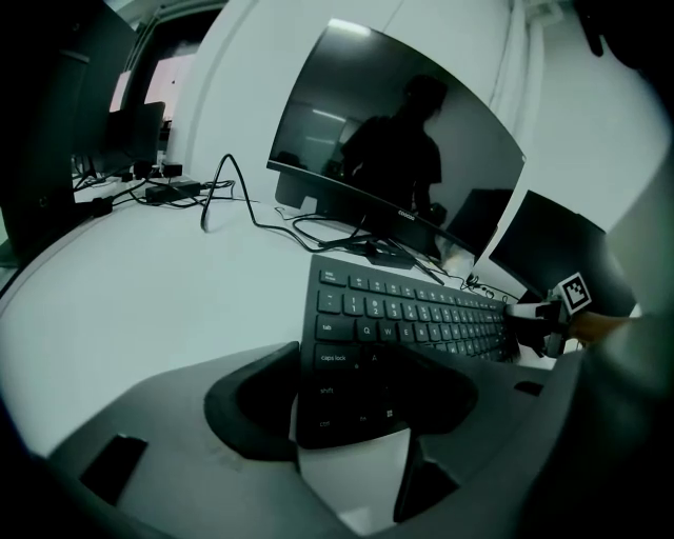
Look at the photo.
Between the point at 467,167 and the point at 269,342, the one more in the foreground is the point at 269,342.
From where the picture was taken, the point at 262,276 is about 172 mm away.
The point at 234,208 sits 303 mm from the camera.
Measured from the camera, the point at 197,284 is 123 mm away.
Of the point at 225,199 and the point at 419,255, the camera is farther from the point at 419,255.
